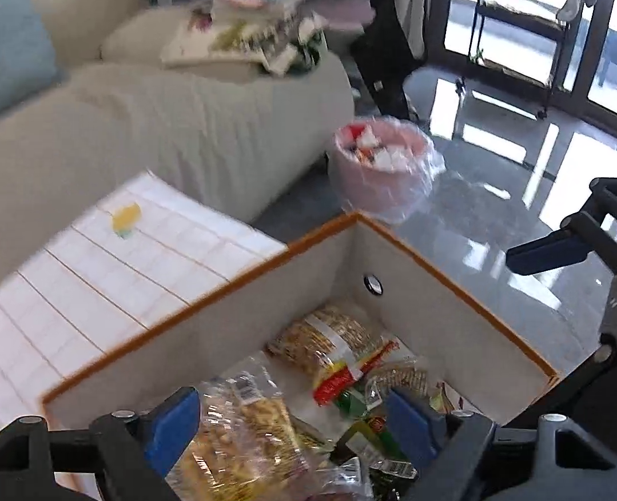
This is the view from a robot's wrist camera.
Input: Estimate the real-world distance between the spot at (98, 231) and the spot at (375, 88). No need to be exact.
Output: My estimate is 99 centimetres.
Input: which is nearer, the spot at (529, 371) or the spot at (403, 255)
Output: The spot at (529, 371).
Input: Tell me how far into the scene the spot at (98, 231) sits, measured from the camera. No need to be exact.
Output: Close to 52 centimetres.
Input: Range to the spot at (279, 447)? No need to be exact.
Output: 25 centimetres or so.
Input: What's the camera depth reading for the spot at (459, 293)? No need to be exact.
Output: Close to 31 centimetres.
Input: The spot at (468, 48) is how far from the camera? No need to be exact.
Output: Close to 189 centimetres.
